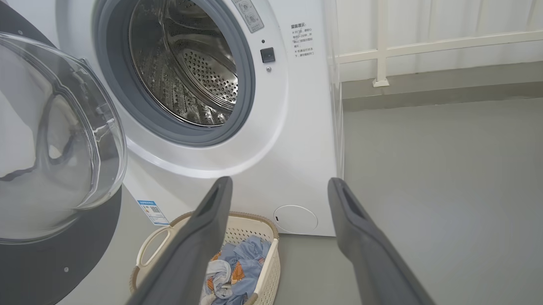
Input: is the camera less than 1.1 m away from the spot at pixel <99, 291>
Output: Yes
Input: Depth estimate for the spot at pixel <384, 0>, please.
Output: 1.057 m
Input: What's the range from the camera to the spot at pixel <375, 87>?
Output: 1.221 m
